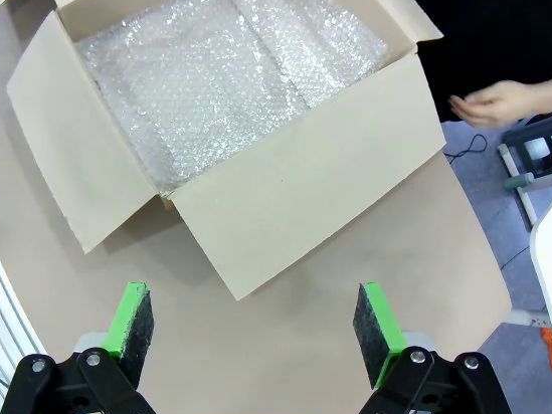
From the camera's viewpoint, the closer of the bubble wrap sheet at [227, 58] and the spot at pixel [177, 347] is the spot at pixel [177, 347].
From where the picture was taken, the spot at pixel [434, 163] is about 502 millimeters away.
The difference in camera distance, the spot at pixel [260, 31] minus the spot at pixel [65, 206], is 103 millimeters.
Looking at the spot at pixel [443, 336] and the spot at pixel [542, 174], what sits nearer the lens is the spot at pixel [443, 336].
